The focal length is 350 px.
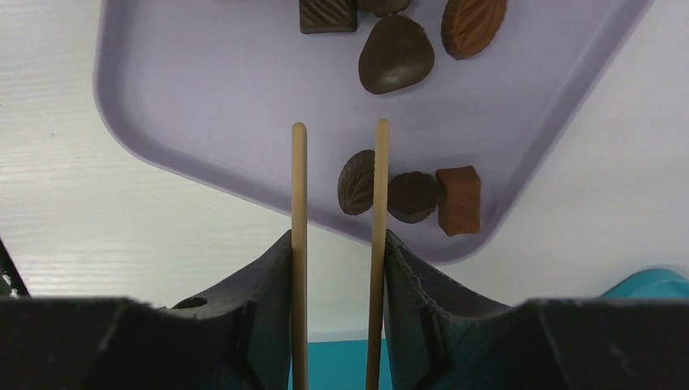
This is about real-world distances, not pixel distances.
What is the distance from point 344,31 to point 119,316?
156mm

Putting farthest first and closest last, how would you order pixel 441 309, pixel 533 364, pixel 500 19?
pixel 500 19
pixel 441 309
pixel 533 364

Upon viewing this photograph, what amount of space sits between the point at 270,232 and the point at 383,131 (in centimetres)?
11.8

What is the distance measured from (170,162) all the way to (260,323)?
14.4cm

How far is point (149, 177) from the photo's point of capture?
0.200 m

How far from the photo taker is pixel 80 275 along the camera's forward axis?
0.228 meters

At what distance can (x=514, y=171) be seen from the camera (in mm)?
191

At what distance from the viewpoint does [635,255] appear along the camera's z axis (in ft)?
0.708

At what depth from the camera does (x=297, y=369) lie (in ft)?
0.400

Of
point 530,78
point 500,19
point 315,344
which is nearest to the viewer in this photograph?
point 500,19

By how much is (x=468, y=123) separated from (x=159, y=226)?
188mm

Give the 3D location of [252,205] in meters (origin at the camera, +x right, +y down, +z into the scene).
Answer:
(-0.053, 0.005, 0.206)

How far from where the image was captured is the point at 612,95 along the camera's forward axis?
0.583 ft

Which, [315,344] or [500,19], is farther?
[315,344]

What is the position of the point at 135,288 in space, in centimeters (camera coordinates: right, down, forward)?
(-13.8, 6.1, 23.1)

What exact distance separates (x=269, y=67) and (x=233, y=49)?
0.019 m

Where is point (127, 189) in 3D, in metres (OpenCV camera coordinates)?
(-0.125, -0.004, 0.203)

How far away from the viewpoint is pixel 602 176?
0.195 meters

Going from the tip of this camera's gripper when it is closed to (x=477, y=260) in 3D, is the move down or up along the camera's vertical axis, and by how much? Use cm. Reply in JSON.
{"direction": "down", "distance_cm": 2.3}

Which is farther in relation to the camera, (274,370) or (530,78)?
(530,78)

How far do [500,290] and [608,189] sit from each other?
3.41 inches

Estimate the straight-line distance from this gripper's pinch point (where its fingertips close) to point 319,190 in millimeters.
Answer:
55

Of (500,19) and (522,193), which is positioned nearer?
(500,19)

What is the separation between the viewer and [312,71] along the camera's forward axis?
17.3cm

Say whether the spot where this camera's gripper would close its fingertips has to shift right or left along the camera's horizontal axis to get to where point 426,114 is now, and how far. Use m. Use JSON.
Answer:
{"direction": "right", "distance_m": 0.045}

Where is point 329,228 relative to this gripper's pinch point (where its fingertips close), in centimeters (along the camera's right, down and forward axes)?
(-0.6, 0.2, 5.0)

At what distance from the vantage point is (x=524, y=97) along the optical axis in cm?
17.6
